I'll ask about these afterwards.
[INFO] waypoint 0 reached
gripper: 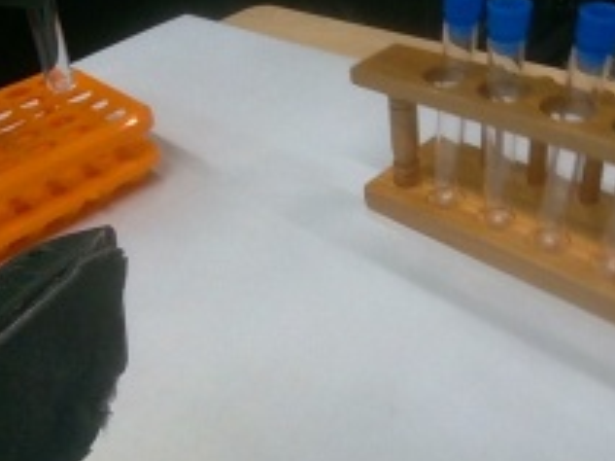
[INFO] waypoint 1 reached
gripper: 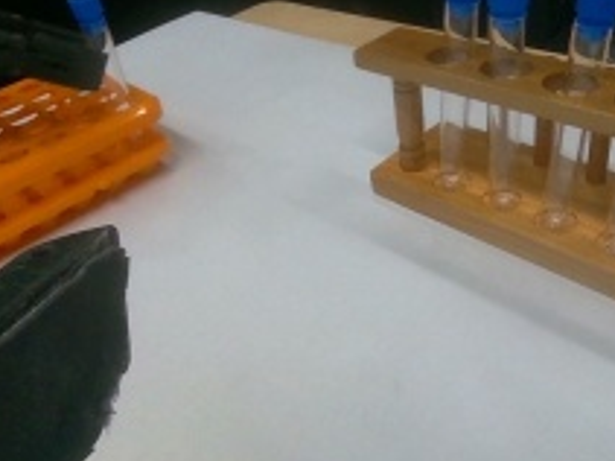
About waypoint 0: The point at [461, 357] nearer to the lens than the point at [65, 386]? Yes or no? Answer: No.
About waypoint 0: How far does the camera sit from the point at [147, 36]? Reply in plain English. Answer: 0.629m, roughly.
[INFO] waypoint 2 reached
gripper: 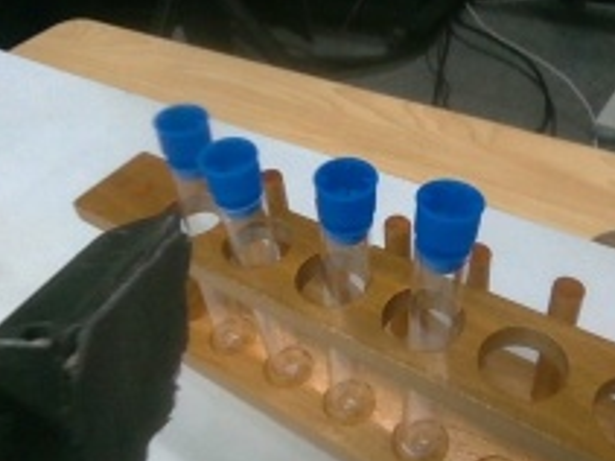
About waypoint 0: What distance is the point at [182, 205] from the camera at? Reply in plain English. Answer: 0.388m, roughly.
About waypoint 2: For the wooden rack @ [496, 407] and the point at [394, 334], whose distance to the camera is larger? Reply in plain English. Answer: I think the point at [394, 334].
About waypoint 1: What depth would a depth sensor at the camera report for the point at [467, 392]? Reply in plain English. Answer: I'd estimate 0.242m.
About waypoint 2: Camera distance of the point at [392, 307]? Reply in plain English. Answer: About 0.182m.
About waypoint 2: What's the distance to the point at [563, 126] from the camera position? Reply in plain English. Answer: Depth: 1.377m.
